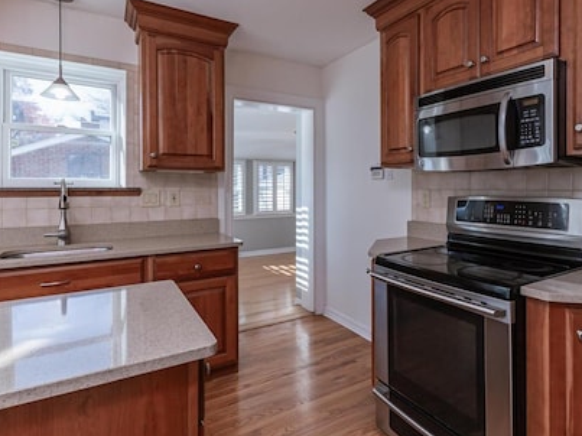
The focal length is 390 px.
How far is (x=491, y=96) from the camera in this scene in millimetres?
1651

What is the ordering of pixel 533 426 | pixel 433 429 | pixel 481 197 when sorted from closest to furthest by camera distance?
pixel 533 426 → pixel 433 429 → pixel 481 197

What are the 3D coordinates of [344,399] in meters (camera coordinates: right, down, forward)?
(0.34, 1.08, 2.39)

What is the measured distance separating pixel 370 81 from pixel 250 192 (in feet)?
16.5

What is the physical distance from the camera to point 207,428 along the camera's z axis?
7.24 ft

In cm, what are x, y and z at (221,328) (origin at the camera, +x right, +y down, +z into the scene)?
(-44, 72, 275)

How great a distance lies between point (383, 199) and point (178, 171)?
1540 mm

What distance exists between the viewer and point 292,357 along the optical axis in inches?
117

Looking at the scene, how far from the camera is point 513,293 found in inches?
52.2

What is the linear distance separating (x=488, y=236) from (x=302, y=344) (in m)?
1.79

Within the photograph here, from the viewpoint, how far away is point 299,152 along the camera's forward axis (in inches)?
160

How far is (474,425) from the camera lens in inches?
59.7

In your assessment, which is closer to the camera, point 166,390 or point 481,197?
point 166,390

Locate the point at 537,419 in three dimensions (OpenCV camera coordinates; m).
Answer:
(0.88, 0.71, 1.33)

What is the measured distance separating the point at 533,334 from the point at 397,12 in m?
1.91

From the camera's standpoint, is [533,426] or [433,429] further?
[433,429]

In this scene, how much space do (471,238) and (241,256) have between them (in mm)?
5635

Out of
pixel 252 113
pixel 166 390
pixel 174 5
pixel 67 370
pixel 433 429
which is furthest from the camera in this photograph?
pixel 252 113

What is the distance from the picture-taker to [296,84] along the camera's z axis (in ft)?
11.8

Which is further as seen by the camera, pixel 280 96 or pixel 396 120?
pixel 280 96

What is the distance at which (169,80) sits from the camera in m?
2.70

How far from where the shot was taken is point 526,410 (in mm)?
1374

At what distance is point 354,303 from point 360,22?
89.3 inches
